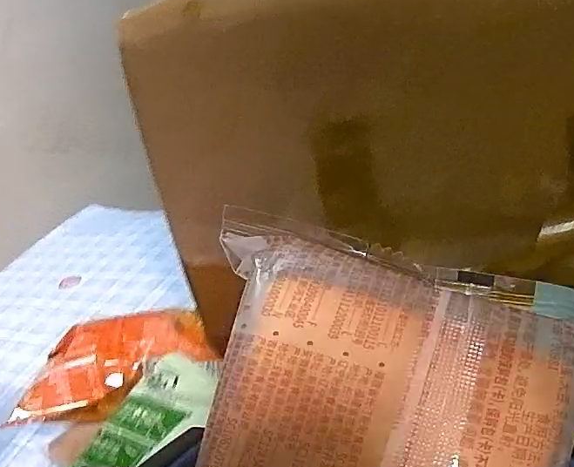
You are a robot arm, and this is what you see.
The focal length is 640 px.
Guess how far the orange packet seen at (105, 362) is from the lens. In mm, please.
332 millimetres.
Guess how far the cardboard box seen at (464, 118) is from the lens. In mm, please.
242 millimetres.
The spot at pixel (495, 115) vs the spot at pixel (181, 248): is the first one farther from the camera? True or false?
False.
